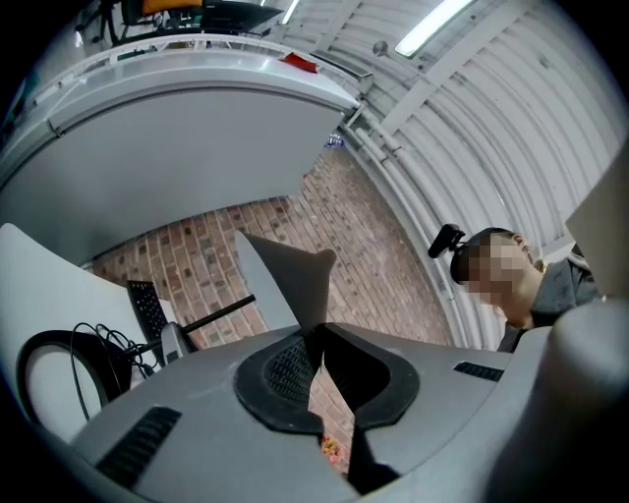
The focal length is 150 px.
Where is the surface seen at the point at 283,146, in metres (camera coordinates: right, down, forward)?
(-0.120, -0.366, 0.453)

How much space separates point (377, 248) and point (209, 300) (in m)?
1.051

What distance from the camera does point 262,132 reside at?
359 mm

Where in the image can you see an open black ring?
(43, 341)

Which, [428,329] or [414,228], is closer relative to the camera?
[428,329]

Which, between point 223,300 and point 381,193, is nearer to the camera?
point 223,300

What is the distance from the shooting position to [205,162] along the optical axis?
34.4 centimetres

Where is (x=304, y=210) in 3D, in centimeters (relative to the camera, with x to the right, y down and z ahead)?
(-8.1, -23.9, 86.4)

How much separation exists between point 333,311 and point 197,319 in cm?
60.5

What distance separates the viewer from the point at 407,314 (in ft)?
3.111

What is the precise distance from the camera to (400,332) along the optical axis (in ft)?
2.818

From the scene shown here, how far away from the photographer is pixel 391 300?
0.924 metres

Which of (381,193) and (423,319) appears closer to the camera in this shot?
(423,319)

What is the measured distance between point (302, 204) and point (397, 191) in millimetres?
929

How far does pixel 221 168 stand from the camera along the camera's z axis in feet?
1.313

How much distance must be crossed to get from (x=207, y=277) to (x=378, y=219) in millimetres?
1234

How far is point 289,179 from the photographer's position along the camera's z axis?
646 millimetres

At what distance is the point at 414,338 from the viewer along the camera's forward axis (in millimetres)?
899
